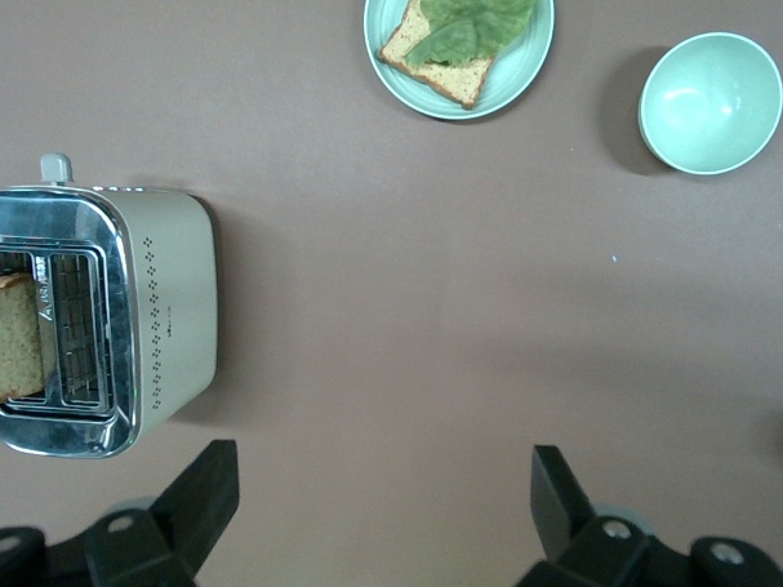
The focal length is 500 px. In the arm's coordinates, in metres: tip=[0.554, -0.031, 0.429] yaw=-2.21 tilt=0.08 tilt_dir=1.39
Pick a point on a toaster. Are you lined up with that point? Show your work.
Toaster: pixel (119, 258)
Going straight down, the gripper lands at: (434, 290)
Offset right in the image ≈ -0.266 m
Offset up in the image ≈ 0.054 m
Image right, in the arm's axes = (cos(yaw), sin(yaw)) = (cos(-2.21), sin(-2.21)) = (-0.597, -0.803)
Image up, in the arm's axes = (-sin(yaw), cos(yaw)) = (0.803, -0.597)
Move = offset right × image right + offset up × image up = -0.266 × (-0.597, -0.803) + 0.054 × (0.803, -0.597) = (0.202, 0.181) m
New position = tip + move = (0.554, -0.031) + (0.202, 0.181) = (0.756, 0.150) m
Distance to move = √(0.202² + 0.181²) = 0.271 m
Lined up (within 0.02 m)? 0.271 ≥ 0.02, so no
